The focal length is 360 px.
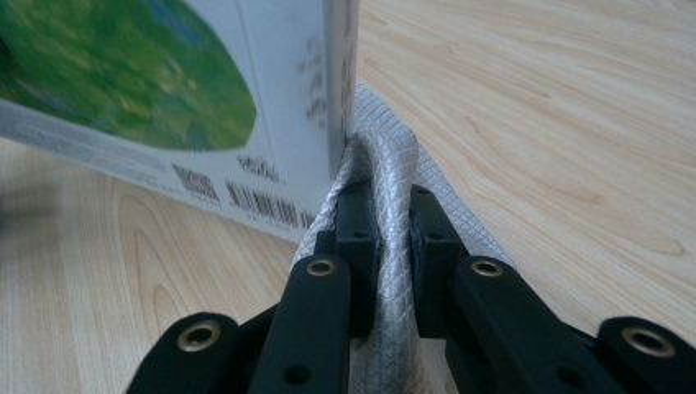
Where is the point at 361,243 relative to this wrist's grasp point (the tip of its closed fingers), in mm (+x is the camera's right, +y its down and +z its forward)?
(-6, 4, -37)

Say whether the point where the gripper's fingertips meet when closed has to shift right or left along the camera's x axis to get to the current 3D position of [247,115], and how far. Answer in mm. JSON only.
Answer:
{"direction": "left", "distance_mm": 34}

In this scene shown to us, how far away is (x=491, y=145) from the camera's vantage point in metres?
0.23

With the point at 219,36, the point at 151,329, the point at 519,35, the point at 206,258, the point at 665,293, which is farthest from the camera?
the point at 519,35

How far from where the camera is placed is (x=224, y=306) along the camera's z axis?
18.7 centimetres

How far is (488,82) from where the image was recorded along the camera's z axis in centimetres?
27.4

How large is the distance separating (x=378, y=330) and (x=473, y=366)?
0.02 metres

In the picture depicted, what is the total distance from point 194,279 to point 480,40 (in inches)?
11.70

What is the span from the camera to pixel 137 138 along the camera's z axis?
0.14 meters

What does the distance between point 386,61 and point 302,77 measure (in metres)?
0.26

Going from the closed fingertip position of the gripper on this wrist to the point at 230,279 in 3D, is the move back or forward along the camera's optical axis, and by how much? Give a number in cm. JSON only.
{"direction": "forward", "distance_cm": 8.4}

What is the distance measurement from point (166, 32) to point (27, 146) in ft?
1.02

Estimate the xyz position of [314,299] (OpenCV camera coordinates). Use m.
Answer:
(-0.006, 0.018, 0.062)

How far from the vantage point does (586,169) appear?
0.21 meters

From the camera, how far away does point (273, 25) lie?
7.7cm

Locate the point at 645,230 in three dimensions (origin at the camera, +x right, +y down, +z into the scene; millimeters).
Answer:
(152, 18, 181)

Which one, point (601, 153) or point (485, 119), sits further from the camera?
point (485, 119)

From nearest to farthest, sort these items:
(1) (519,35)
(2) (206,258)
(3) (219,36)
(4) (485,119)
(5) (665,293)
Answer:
(3) (219,36) < (5) (665,293) < (2) (206,258) < (4) (485,119) < (1) (519,35)

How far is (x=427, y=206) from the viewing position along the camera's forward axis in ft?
0.29

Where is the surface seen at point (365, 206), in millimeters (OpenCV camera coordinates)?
(4, 2, 89)

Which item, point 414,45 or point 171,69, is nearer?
point 171,69

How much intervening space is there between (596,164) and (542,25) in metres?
0.17

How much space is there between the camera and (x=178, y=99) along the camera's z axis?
11.3 centimetres

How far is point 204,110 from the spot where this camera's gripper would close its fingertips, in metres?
0.06

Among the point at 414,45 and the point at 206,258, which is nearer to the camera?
the point at 206,258

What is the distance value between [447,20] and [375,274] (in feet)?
1.10

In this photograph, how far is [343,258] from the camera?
77 millimetres
